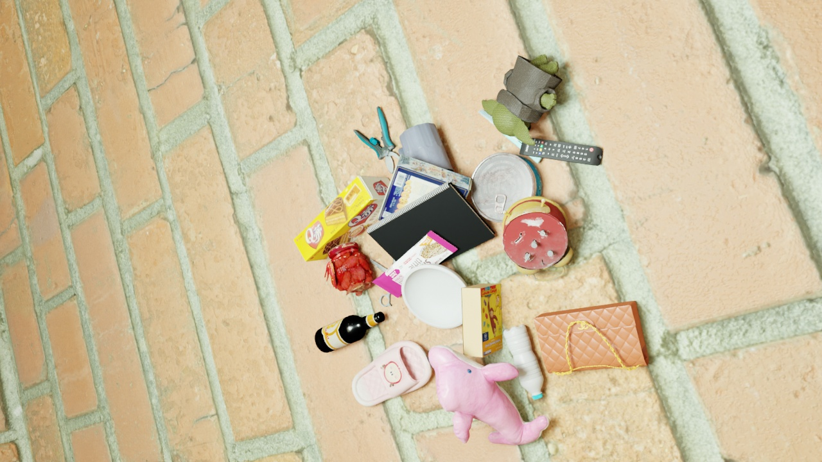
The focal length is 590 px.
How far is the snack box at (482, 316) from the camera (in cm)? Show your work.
Opposite edges: (480, 284), (483, 357)
Actual size ≈ 13.9 cm
Size in pixels = √((483 − 480)² + (357 − 284)²) = 73 px
Distance = focal length × actual size / size in pixels = 590 × 13.9 / 73 = 112.3 cm
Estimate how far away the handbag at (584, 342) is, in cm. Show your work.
Opposite edges: (540, 348), (643, 333)
Actual size ≈ 18.2 cm
Size in pixels = √((643 − 540)² + (348 − 333)²) = 104 px
Distance = focal length × actual size / size in pixels = 590 × 18.2 / 104 = 103.2 cm
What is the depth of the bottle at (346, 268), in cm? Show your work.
Opposite edges: (349, 242), (349, 293)
Actual size ≈ 11.2 cm
Size in pixels = 293 − 242 = 51 px
Distance = focal length × actual size / size in pixels = 590 × 11.2 / 51 = 129.6 cm
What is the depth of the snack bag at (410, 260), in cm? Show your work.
Opposite edges: (386, 291), (445, 239)
Actual size ≈ 15.9 cm
Size in pixels = √((445 − 386)² + (291 − 239)²) = 79 px
Distance = focal length × actual size / size in pixels = 590 × 15.9 / 79 = 118.7 cm
